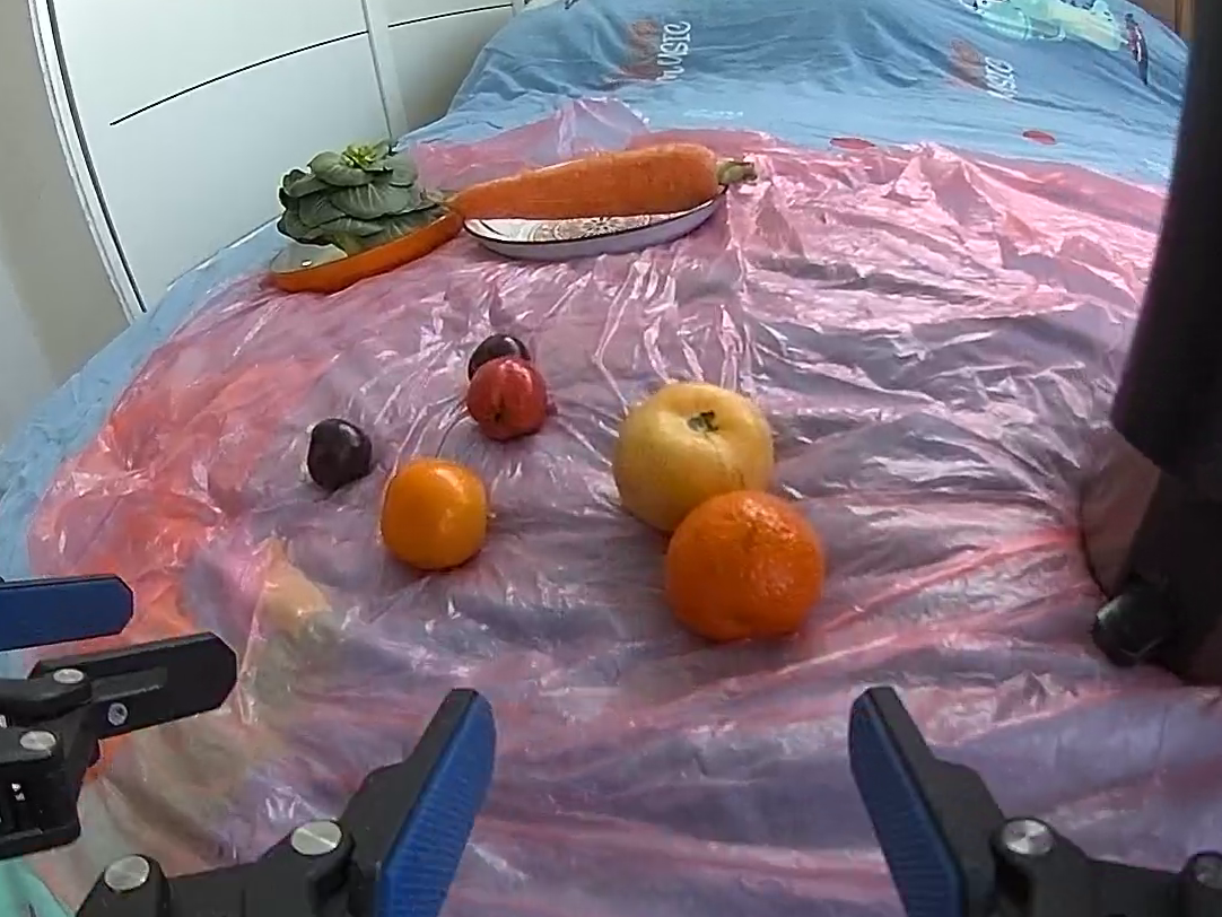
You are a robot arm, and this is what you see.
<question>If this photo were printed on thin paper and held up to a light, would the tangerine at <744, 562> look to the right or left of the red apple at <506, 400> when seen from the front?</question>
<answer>right</answer>
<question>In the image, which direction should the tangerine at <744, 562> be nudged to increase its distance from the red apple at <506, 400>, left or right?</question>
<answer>right</answer>
